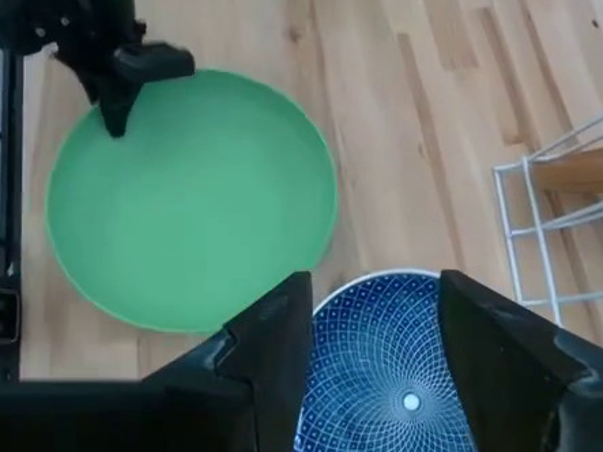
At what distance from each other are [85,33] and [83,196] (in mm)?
140

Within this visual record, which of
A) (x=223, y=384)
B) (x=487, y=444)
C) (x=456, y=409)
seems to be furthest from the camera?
(x=456, y=409)

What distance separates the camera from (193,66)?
354mm

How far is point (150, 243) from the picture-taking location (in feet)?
1.40

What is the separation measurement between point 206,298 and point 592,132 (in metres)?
0.45

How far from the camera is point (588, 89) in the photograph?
1.595 feet

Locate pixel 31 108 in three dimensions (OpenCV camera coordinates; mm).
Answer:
(-280, -123, 479)

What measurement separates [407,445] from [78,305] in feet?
1.06

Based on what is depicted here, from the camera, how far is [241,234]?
0.44 metres

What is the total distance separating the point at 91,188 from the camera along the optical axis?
41.5 centimetres

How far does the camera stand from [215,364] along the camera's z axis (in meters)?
0.06

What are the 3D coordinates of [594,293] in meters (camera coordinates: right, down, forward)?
(0.289, 0.067, 0.411)

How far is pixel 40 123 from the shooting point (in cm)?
47.4

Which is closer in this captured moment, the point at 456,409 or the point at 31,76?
the point at 456,409

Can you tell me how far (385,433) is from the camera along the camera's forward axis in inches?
14.99

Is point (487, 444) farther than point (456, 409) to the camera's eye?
No

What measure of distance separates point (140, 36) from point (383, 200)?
26.6cm

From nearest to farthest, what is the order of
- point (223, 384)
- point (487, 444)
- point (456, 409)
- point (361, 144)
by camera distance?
point (223, 384) < point (487, 444) < point (456, 409) < point (361, 144)

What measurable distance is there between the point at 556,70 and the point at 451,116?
0.489 feet

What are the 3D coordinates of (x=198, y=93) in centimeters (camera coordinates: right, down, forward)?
(-10.0, -13.0, 43.8)

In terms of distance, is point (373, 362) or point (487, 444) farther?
point (373, 362)

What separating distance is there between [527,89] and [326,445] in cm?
43.4

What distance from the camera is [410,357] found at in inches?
15.61
